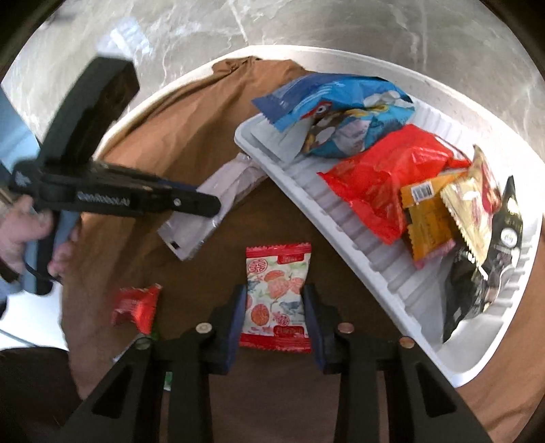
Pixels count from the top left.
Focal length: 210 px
Question: In this image, which is closer: point (304, 387) or point (355, 152)?
Answer: Point (304, 387)

Question: distance camera point (333, 255)
Report lengths in cm.
Answer: About 14.1 centimeters

Question: Check if point (240, 240) is closer to camera than point (172, 81). Yes or no?
Answer: Yes

Question: What's the camera-distance offset of point (187, 175) beyond point (306, 104) in cm?
Answer: About 9.8 centimeters

